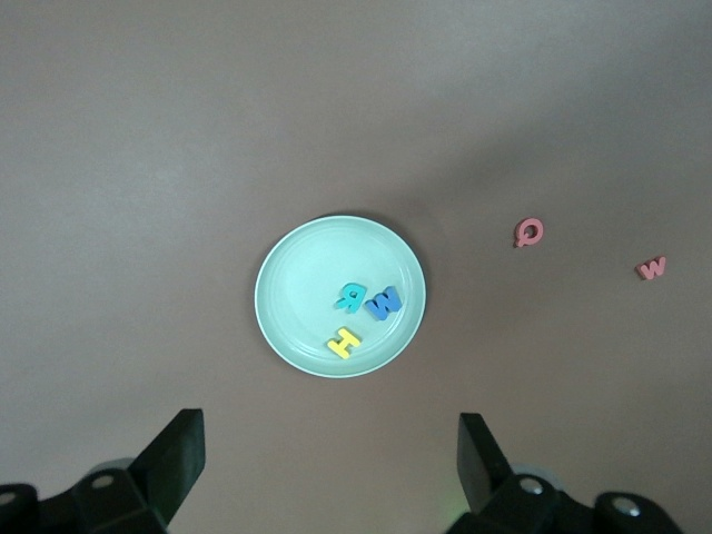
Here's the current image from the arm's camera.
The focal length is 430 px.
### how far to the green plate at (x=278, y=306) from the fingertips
Approx. 36 centimetres.

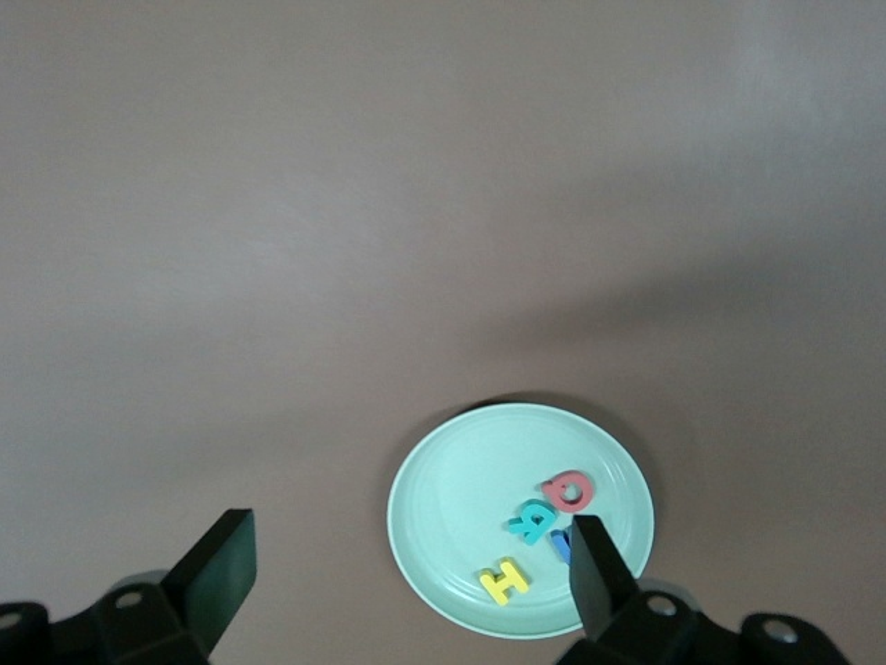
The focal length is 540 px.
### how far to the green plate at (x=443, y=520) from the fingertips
Approx. 28 centimetres.

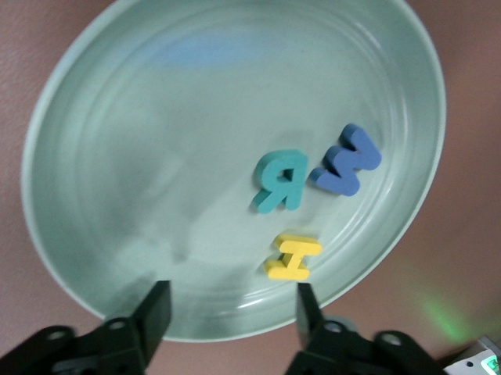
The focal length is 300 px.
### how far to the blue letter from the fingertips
Approx. 10 centimetres.

